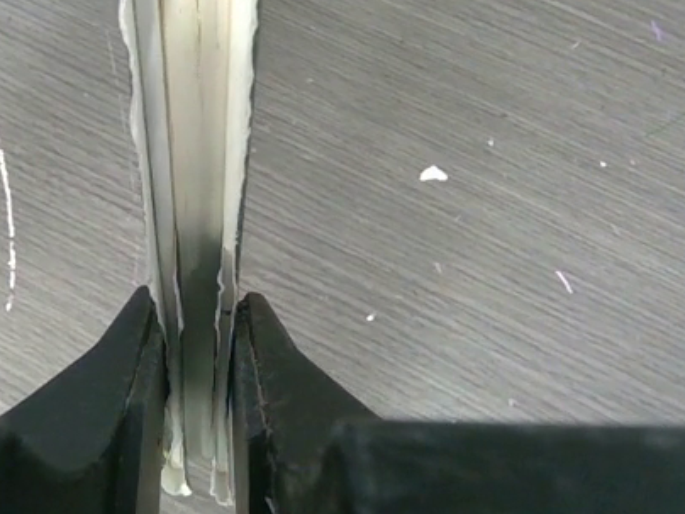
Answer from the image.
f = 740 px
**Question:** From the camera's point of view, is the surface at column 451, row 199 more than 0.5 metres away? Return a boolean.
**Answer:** False

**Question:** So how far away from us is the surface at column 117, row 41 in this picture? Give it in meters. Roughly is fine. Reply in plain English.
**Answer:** Looking through the camera, the surface at column 117, row 41 is about 0.30 metres away.

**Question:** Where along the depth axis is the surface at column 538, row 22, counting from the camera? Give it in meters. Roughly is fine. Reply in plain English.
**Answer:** Relative to the camera, the surface at column 538, row 22 sits at a depth of 0.32 metres.

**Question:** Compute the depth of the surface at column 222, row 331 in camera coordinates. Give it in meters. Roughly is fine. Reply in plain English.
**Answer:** From the viewpoint of this photo, the surface at column 222, row 331 is 0.12 metres away.

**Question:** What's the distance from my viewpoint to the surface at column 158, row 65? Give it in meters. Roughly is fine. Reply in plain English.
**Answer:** The image puts the surface at column 158, row 65 at a depth of 0.10 metres.

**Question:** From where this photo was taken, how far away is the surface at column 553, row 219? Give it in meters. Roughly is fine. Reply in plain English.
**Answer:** Looking through the camera, the surface at column 553, row 219 is about 0.31 metres away.

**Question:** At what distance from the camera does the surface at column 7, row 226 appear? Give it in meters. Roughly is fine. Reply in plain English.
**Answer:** From the lens, the surface at column 7, row 226 is about 0.28 metres away.

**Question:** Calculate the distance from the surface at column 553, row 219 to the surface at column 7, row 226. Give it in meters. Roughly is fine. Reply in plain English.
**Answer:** Straight-line distance, the surface at column 553, row 219 to the surface at column 7, row 226: 0.22 metres.

